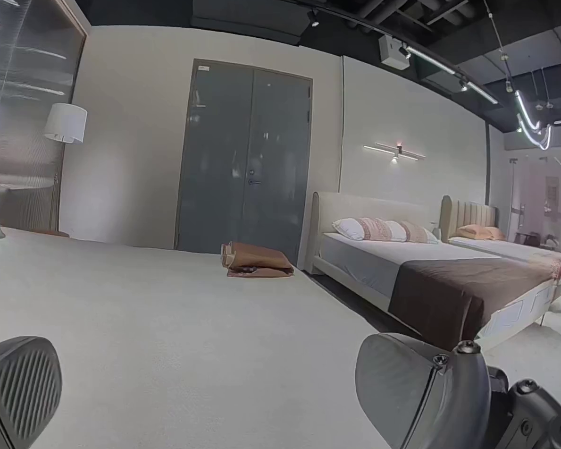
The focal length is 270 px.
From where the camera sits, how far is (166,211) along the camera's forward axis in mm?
2701

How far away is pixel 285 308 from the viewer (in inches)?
30.76

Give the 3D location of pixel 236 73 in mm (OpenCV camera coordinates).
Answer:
(-437, -1753, 2772)

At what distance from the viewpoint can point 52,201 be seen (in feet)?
6.74

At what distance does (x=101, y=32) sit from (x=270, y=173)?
9.027 feet

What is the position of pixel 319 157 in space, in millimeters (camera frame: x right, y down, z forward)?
(497, -795, 3222)

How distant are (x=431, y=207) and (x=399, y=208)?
37.41 inches

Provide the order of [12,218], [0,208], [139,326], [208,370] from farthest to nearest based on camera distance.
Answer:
[12,218], [0,208], [139,326], [208,370]

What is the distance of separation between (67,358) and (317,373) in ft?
1.51

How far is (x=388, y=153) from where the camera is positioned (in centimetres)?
354.8

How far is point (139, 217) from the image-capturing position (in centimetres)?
260.2

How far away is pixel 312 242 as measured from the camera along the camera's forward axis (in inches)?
124.92

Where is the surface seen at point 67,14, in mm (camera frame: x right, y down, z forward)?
(-2046, -2211, 1543)

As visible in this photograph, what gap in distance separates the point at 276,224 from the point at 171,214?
1212 millimetres

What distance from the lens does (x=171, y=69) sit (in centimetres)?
251.5

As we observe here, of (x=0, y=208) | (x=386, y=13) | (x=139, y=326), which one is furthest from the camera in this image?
(x=386, y=13)

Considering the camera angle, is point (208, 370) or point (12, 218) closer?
point (208, 370)

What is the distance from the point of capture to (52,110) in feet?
4.97

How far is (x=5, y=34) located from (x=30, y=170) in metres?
1.26

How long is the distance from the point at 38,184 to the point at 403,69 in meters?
5.10

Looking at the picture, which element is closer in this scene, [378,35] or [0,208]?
[0,208]

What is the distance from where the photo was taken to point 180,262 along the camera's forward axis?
1.08 metres

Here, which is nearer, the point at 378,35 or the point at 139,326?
the point at 139,326
